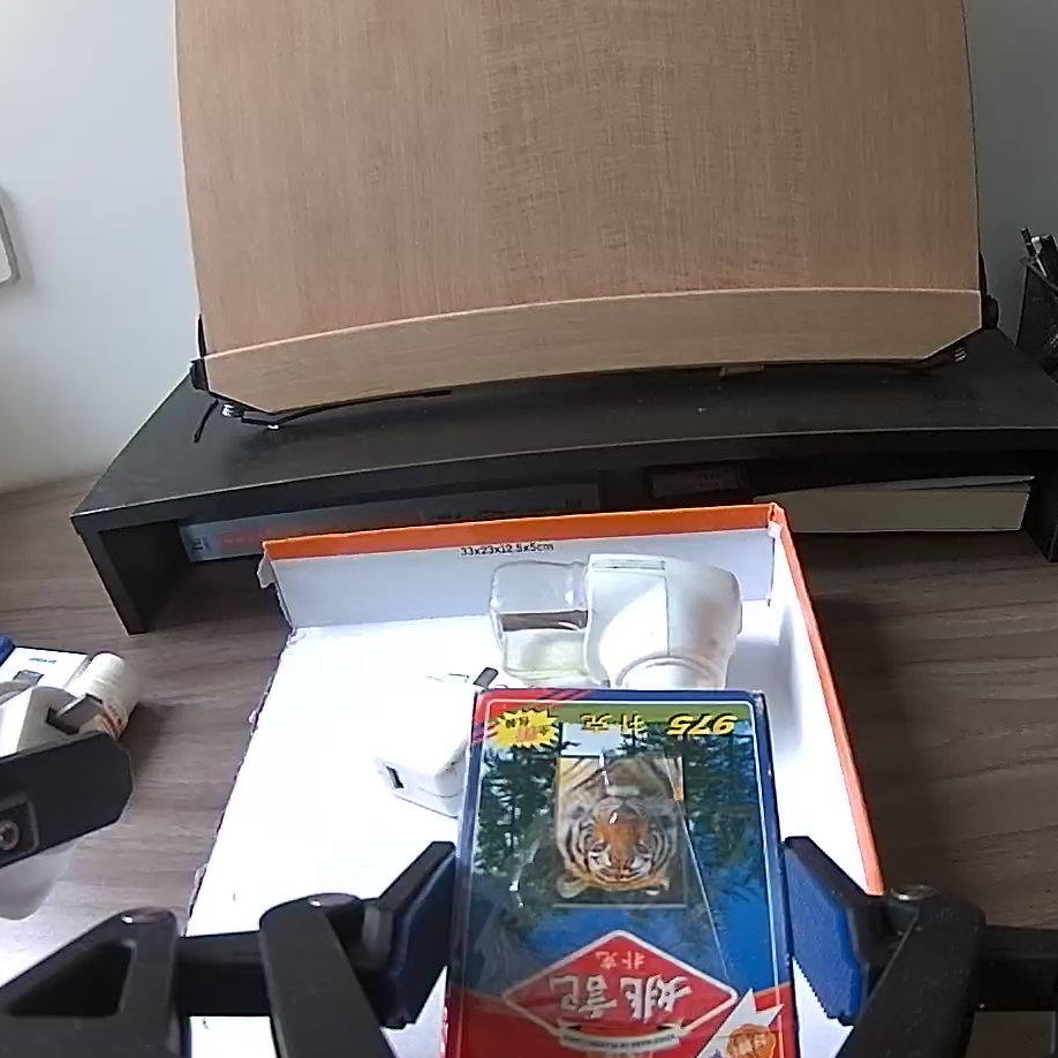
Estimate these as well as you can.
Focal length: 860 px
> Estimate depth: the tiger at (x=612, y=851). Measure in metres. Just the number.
0.134
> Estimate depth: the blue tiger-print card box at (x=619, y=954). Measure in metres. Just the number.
0.123
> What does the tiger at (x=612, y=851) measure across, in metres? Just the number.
0.019
